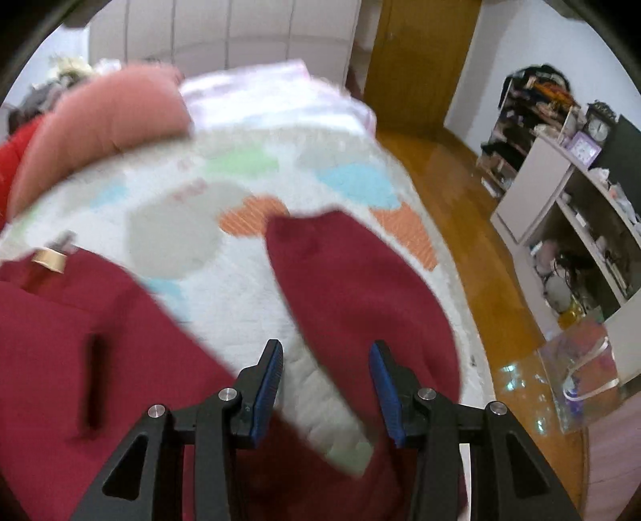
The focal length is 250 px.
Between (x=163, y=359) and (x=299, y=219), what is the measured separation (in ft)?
0.454

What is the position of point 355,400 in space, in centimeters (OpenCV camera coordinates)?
(1.9, 6.4, 12.4)

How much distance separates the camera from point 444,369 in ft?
0.405

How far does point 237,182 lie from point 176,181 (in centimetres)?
8.0

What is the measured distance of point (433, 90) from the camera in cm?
183.4

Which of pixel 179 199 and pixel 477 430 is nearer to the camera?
pixel 477 430

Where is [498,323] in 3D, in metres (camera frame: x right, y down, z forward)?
(0.738, 0.167, 0.833)

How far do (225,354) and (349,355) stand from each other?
0.072 metres

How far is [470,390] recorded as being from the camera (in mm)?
140

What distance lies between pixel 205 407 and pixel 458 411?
0.081 metres

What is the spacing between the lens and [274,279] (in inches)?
6.59

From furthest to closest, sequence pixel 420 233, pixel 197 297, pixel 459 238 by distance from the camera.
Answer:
pixel 459 238 → pixel 420 233 → pixel 197 297

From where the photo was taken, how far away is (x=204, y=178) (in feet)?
0.757

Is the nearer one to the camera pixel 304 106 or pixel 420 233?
pixel 420 233

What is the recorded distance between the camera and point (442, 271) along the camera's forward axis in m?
0.209

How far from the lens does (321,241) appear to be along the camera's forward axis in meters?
0.173

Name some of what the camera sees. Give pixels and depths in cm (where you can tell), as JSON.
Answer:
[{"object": "wooden floor", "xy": [480, 240], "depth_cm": 112.5}, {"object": "clear bag", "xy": [577, 372]}]

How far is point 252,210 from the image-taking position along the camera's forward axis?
0.672 ft
